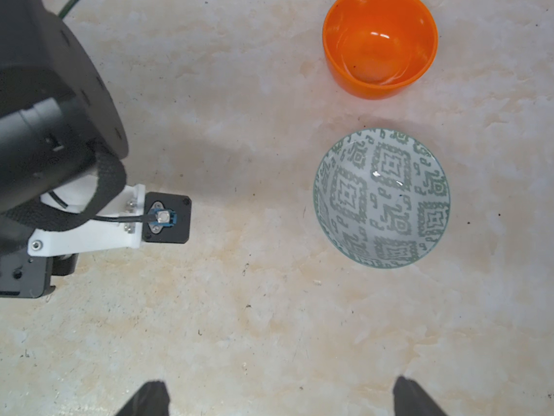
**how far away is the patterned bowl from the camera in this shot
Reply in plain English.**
Maybe 312 millimetres.

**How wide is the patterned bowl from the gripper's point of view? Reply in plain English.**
114 millimetres wide.

